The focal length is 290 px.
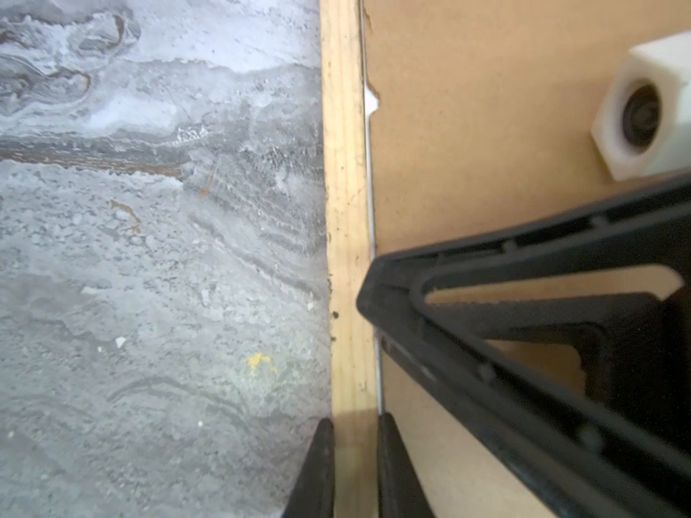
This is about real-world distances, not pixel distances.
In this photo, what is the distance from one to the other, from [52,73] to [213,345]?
0.408ft

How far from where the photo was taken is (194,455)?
0.107m

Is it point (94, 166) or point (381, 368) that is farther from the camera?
point (94, 166)

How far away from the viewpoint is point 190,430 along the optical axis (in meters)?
0.108

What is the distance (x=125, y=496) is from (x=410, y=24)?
20.1 centimetres

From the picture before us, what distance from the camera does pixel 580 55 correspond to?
11.9cm

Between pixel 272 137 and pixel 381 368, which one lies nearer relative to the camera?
pixel 381 368

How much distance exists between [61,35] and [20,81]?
0.080 ft

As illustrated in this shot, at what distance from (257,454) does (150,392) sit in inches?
1.78

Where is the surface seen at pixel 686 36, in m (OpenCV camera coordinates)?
(0.098, -0.060, 0.082)

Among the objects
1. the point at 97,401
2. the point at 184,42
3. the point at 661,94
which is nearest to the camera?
the point at 661,94

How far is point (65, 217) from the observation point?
0.386 ft

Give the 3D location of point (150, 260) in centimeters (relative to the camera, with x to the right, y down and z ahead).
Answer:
(-7.6, 0.1, 11.6)

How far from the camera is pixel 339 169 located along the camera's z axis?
0.339 ft

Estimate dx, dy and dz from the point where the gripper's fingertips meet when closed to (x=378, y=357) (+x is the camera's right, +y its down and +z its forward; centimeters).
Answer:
(0.8, -2.3, 0.2)

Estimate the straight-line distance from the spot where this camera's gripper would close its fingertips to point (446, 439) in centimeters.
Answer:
3.4

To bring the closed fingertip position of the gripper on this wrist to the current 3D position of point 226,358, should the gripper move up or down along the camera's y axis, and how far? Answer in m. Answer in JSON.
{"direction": "up", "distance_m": 0.018}

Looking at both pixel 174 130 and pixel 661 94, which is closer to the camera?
pixel 661 94

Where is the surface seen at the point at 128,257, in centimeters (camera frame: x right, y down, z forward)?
(-8.4, 0.0, 11.6)

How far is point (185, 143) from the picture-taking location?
4.84 inches

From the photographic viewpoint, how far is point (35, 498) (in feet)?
0.342

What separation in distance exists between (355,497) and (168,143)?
0.457ft

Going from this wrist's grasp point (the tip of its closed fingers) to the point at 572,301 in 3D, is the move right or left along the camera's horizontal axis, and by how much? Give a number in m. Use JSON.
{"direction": "right", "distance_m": 0.067}

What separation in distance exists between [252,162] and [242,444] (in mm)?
103

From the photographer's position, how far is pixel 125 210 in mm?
119

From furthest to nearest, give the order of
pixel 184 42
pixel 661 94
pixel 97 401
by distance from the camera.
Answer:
1. pixel 184 42
2. pixel 97 401
3. pixel 661 94

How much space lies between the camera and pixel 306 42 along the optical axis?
0.428ft
